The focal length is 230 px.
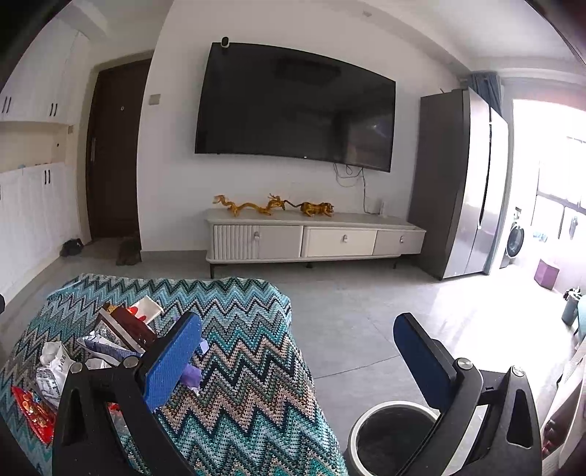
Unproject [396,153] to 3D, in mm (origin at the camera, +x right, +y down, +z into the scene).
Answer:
(913, -878, 1812)

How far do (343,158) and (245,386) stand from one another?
1.705 metres

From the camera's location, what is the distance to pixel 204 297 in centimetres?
45.6

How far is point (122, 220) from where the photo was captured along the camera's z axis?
1864 mm

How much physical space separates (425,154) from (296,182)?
1291mm

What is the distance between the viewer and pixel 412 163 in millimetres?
1890

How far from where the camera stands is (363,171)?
1786 millimetres

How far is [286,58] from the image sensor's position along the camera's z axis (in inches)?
48.18

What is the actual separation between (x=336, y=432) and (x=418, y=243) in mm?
1754

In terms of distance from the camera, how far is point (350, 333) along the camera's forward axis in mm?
1061

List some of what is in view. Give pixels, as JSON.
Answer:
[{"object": "round bin", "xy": [394, 436]}]

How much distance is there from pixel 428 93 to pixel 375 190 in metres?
1.305

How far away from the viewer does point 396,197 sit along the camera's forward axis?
1971 millimetres

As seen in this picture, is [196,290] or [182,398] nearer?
[182,398]

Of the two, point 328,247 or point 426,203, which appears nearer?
point 328,247

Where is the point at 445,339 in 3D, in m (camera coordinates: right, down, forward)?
(0.843, 0.511, 1.003)

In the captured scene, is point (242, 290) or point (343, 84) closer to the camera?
point (242, 290)

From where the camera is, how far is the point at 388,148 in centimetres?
170.1
